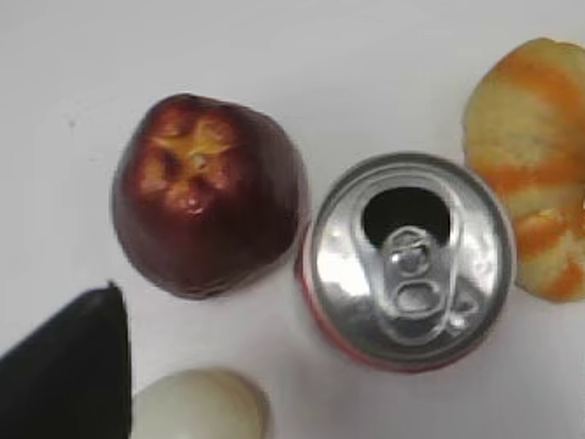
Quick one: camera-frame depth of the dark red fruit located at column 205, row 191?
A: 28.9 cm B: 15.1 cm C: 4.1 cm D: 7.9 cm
A: 28.9 cm
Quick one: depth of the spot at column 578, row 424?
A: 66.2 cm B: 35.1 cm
B: 35.1 cm
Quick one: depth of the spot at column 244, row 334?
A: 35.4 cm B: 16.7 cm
A: 35.4 cm
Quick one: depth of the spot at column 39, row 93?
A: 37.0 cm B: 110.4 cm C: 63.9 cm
A: 37.0 cm
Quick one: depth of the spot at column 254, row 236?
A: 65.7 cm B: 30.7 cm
B: 30.7 cm
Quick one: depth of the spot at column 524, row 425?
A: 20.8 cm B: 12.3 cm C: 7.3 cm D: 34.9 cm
D: 34.9 cm
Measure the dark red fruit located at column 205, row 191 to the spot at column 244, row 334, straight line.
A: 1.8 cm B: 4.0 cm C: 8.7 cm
C: 8.7 cm
